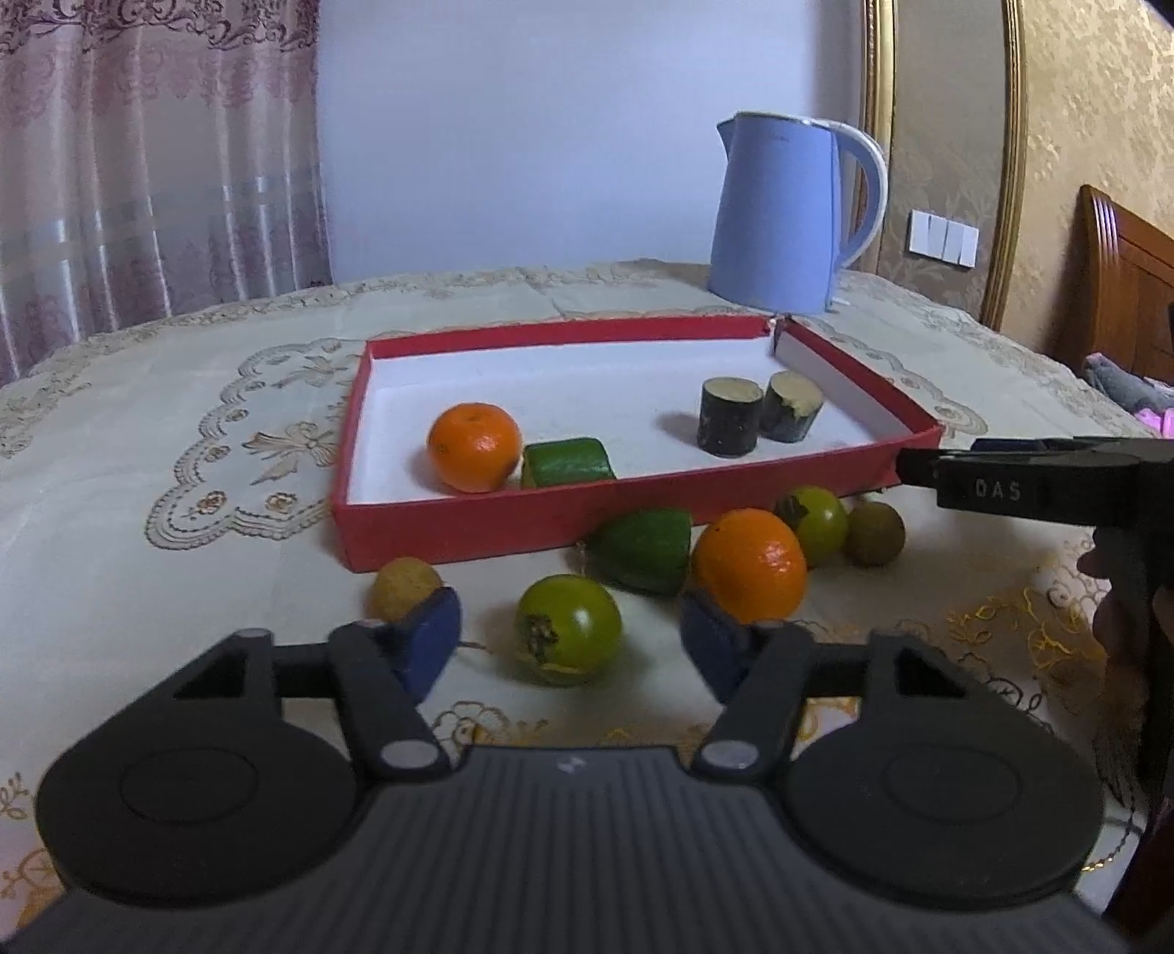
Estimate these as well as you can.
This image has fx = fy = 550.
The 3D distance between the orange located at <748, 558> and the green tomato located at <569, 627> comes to 6.4 centimetres.
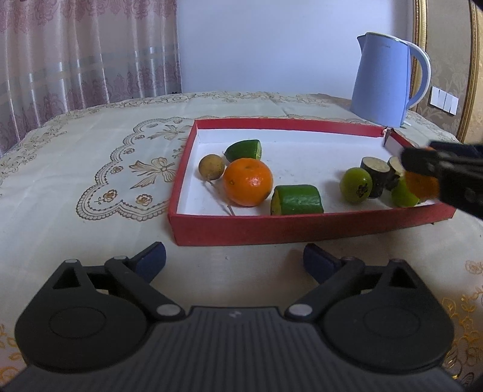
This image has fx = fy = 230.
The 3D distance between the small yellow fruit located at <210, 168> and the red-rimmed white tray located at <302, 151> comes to 13.4 centimetres.
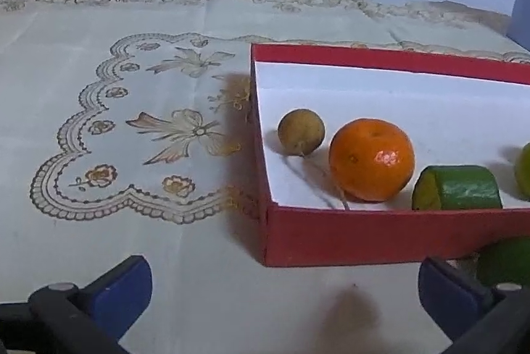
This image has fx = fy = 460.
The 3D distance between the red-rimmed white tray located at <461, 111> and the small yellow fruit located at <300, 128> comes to 15.3 centimetres.
